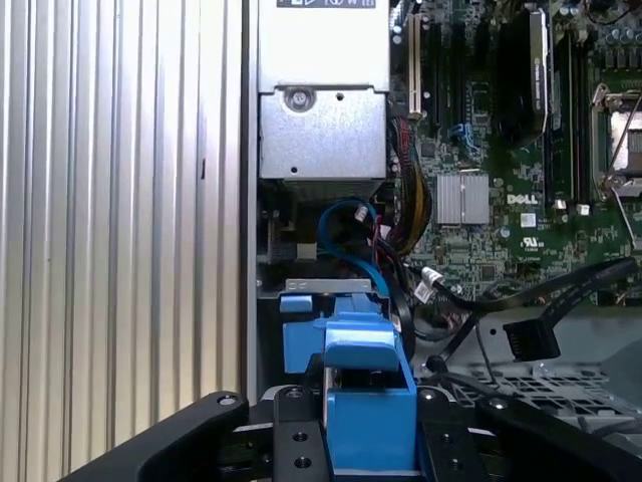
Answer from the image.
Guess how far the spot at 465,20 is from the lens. 340 mm
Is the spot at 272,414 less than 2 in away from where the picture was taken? no
